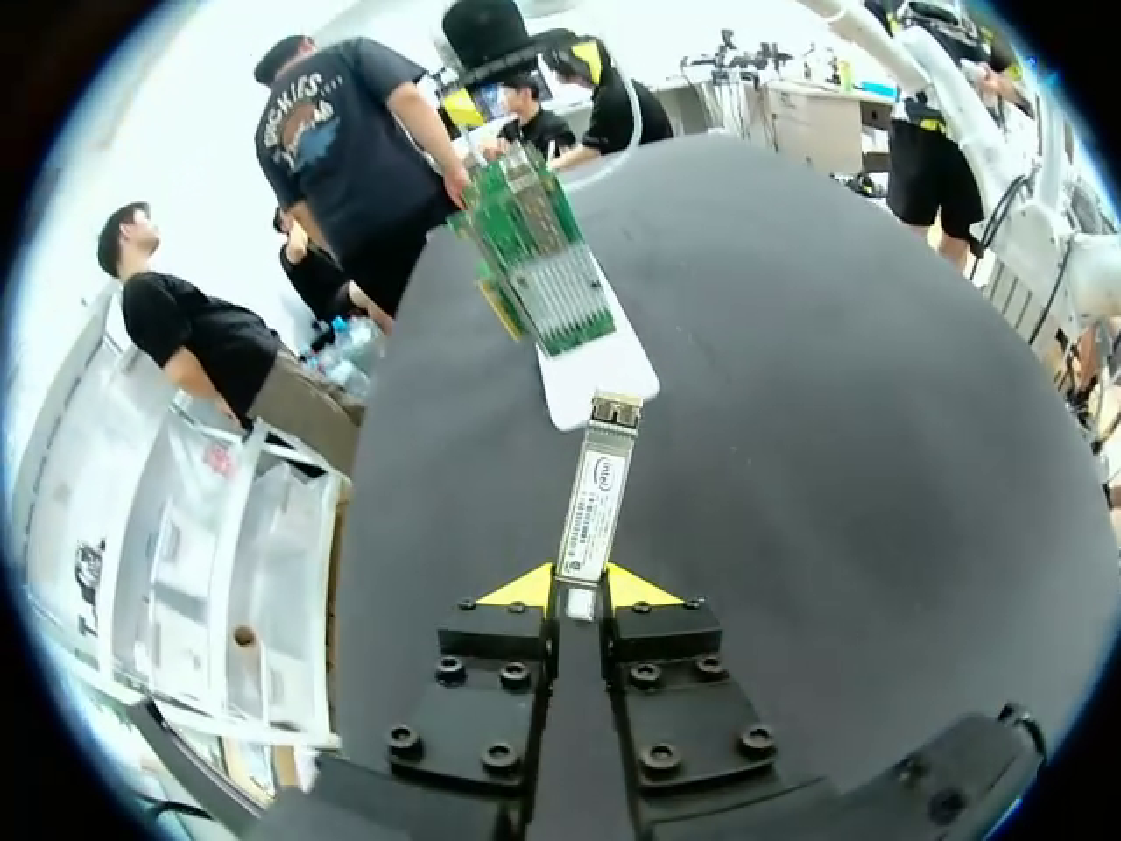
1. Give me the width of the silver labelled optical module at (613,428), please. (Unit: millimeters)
Approximately 14 millimeters.
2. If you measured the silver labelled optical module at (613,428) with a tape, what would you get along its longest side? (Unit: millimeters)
Approximately 55 millimeters.
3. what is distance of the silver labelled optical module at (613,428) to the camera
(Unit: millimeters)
Approximately 103 millimeters.
